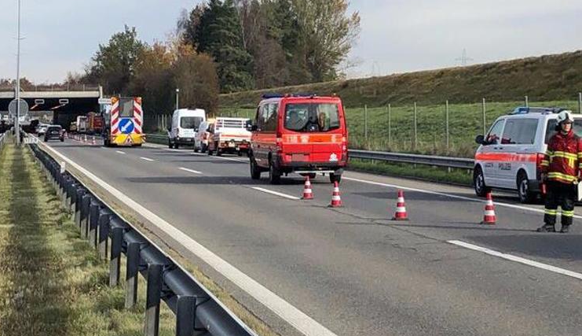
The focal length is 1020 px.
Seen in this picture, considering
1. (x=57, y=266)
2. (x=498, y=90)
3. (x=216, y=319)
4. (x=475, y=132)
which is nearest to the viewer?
(x=216, y=319)

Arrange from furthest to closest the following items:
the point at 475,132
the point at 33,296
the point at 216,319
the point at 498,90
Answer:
the point at 498,90 → the point at 475,132 → the point at 33,296 → the point at 216,319

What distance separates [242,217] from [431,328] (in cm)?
918

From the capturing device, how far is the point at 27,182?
23824mm

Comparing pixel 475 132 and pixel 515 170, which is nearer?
pixel 515 170

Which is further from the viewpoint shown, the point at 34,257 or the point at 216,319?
the point at 34,257

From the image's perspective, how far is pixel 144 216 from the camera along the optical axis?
1698 cm

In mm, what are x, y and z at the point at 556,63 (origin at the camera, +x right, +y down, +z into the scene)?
(19187, -7558, 74573)

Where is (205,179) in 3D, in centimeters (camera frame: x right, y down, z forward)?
(-234, 30, 2781)

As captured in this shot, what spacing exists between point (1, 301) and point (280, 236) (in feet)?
20.0

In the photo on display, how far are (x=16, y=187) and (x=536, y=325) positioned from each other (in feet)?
53.6

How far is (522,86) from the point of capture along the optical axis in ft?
231

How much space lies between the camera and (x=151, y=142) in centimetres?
7361

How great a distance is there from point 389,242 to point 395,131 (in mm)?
35495

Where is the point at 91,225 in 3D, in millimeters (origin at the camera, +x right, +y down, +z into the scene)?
(-2372, 682, 12075)

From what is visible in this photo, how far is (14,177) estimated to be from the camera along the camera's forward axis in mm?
26181

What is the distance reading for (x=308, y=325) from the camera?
814 cm

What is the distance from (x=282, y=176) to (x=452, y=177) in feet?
16.9

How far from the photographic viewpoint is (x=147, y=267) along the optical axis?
24.7ft

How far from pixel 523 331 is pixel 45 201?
12419 mm

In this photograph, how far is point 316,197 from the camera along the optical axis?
71.0 ft

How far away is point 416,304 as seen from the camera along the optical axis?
911cm

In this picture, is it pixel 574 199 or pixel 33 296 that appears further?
pixel 574 199
